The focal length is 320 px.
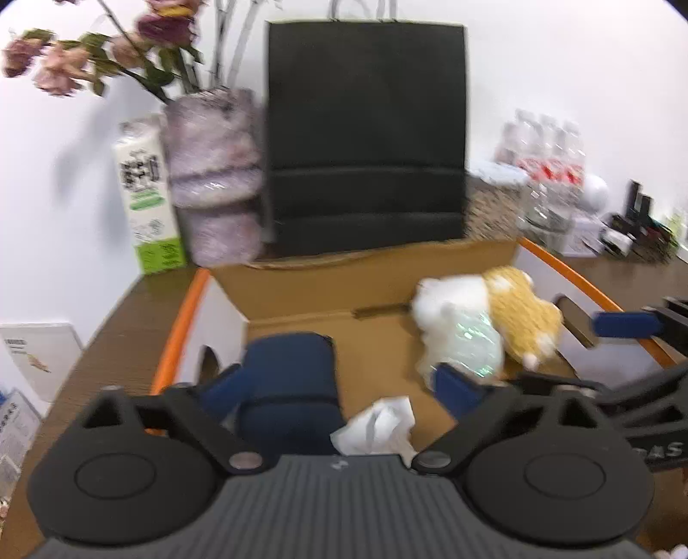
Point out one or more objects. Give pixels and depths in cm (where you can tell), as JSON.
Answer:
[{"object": "navy pouch", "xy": [288, 387], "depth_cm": 19.8}, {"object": "shiny clear plastic bag", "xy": [468, 344]}, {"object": "crumpled white tissue", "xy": [379, 425]}]

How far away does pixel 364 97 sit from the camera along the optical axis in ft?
1.113

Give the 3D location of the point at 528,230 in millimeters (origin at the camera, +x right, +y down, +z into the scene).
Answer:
(289, -88, 431)

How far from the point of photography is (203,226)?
1.312 ft

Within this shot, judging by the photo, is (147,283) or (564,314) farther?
(147,283)

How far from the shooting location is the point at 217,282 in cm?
27.6

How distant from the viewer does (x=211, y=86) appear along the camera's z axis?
0.308m

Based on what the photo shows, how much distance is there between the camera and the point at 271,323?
308 millimetres

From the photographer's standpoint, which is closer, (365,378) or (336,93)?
(365,378)

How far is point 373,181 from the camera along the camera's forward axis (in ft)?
1.279

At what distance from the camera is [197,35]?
9.46 inches

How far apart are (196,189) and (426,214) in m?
0.300

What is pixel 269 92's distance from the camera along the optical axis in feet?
1.068

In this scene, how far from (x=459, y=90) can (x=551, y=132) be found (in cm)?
26.4

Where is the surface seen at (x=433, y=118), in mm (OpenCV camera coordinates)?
(115, -211, 349)

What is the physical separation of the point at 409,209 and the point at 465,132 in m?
0.131

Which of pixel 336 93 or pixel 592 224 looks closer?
pixel 336 93

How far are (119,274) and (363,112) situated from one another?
1.769ft
